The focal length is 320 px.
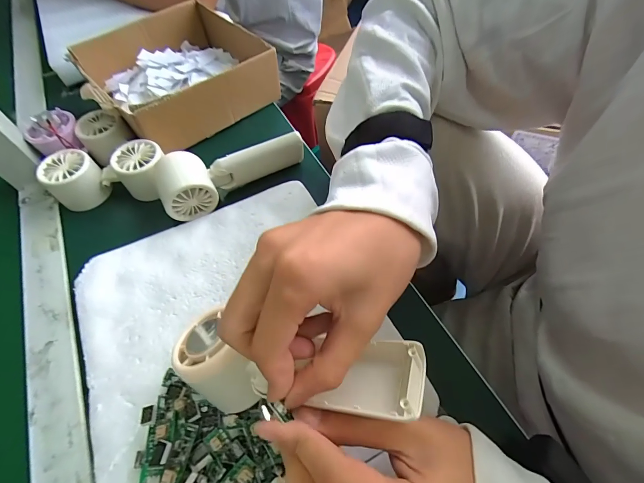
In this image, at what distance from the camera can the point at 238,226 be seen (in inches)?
13.54

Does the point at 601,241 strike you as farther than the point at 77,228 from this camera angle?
No

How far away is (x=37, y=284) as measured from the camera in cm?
32.7

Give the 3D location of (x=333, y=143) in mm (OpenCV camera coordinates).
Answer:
(9, -77, 254)

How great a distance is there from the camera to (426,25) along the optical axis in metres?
0.241

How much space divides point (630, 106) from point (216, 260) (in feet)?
1.058

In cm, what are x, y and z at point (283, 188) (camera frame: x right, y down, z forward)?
(-4.4, -6.1, 37.1)

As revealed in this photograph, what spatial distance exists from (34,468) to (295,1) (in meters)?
0.868

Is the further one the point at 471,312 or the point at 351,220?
the point at 471,312

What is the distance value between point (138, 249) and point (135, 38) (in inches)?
13.09

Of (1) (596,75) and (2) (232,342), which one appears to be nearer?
(2) (232,342)

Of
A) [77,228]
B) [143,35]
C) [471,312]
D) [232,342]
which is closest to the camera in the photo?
[232,342]

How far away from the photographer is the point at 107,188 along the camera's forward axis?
14.82 inches

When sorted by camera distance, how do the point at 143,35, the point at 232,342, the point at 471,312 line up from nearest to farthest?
the point at 232,342 < the point at 471,312 < the point at 143,35

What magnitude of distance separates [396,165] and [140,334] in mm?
260

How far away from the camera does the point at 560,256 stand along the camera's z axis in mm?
245

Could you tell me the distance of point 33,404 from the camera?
0.879ft

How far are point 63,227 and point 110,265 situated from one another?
0.324ft

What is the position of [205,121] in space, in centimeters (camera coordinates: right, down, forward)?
(-14.7, -15.2, 41.1)

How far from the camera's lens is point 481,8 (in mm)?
221

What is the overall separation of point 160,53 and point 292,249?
46.3cm

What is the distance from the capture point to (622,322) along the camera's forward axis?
0.204 metres

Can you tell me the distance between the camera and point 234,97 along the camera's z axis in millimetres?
413
